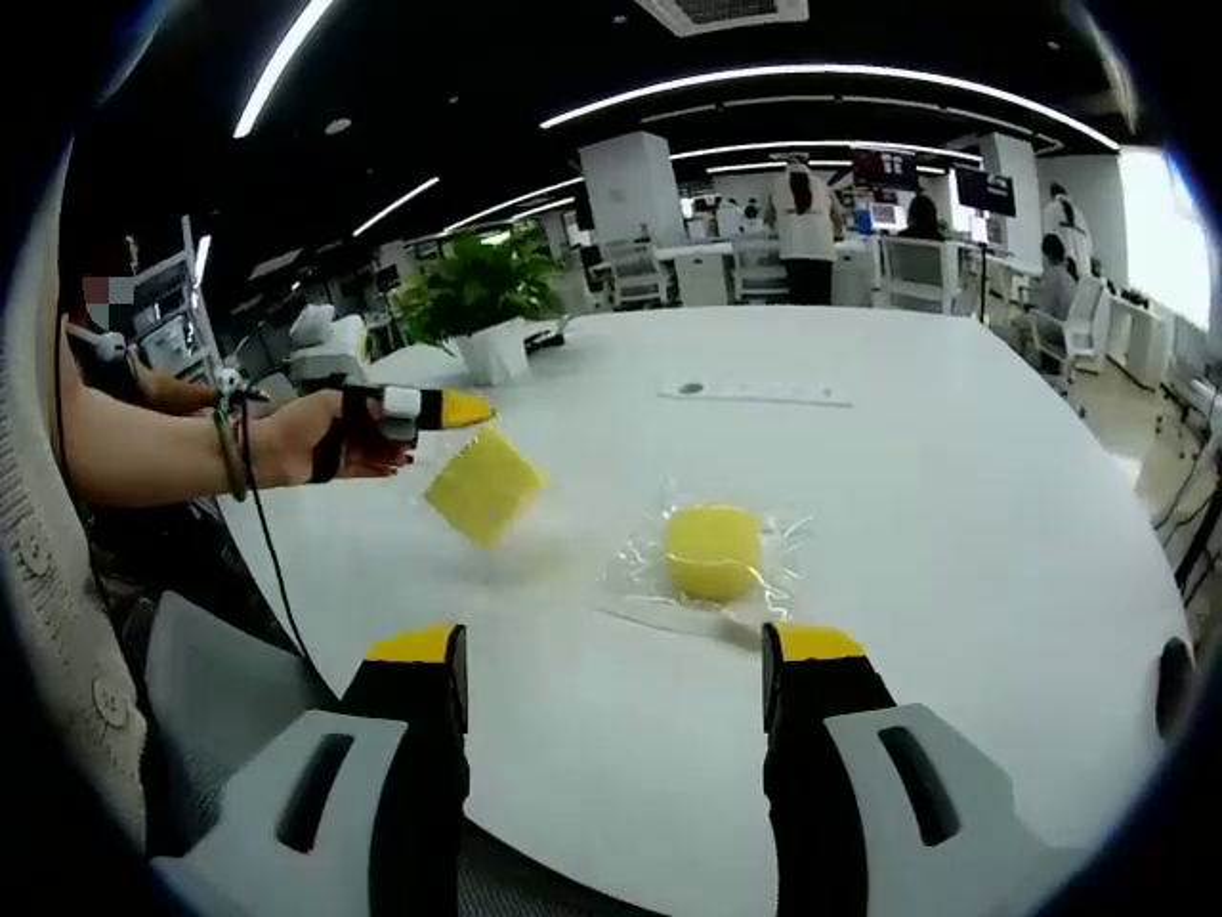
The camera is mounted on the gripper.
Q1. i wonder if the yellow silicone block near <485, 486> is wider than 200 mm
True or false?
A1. false

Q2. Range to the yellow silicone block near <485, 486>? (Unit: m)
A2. I'd estimate 0.326 m.

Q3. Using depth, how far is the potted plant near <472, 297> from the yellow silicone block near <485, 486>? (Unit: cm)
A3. 49.8 cm

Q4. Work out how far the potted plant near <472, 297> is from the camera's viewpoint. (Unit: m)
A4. 0.679 m from the camera.

